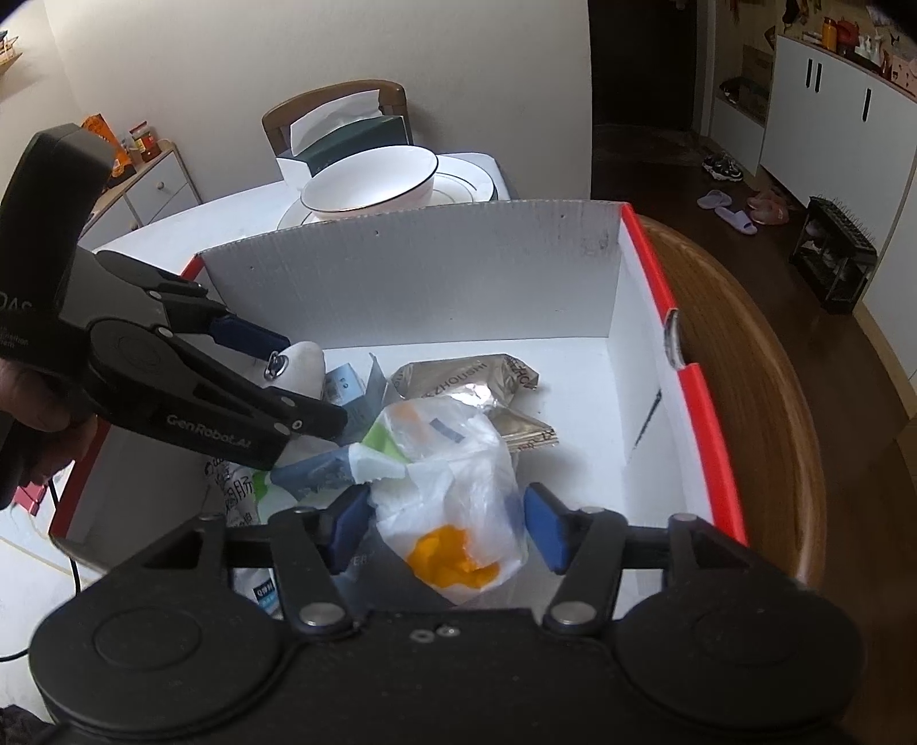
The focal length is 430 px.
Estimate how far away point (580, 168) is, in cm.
113.7
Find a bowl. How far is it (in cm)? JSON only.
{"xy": [380, 179], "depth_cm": 34.1}
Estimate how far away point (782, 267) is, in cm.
137.0
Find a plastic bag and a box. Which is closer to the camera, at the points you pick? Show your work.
Plastic bag: at (450, 518), depth ≈ 12.1 cm
Box: at (561, 285), depth ≈ 25.4 cm
Comparison: 12.1 < 25.4
Answer: plastic bag
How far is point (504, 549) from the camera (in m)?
0.120
